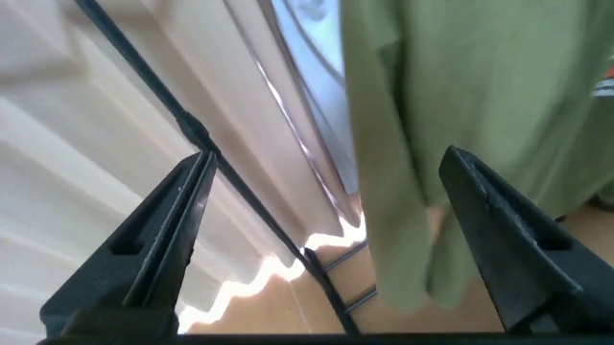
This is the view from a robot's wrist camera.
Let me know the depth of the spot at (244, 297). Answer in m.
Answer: About 1.241 meters
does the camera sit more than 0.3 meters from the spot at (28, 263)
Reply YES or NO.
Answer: YES
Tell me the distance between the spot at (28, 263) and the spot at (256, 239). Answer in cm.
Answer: About 61.2 centimeters
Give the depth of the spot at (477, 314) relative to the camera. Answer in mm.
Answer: About 912 millimeters
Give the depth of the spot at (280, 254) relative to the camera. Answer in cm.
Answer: About 115.5 centimeters
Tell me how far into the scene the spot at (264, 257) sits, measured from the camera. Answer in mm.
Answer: About 1206 millimeters
